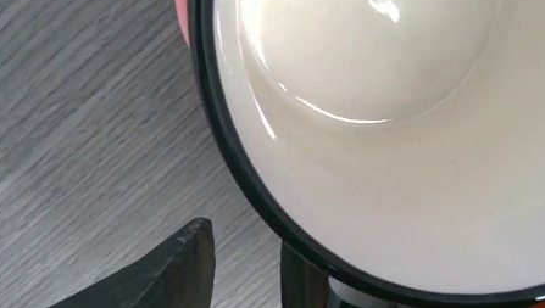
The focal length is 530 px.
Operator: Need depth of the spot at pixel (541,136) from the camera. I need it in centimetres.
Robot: ~10.3 cm
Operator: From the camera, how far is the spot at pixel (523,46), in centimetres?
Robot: ~12.2 cm
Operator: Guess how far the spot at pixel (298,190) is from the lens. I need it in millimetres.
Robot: ~87 mm
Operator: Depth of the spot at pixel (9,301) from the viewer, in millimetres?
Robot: ~182 mm
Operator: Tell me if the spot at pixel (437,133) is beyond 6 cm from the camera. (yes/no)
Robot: yes
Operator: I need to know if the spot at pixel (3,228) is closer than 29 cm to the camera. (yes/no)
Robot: yes
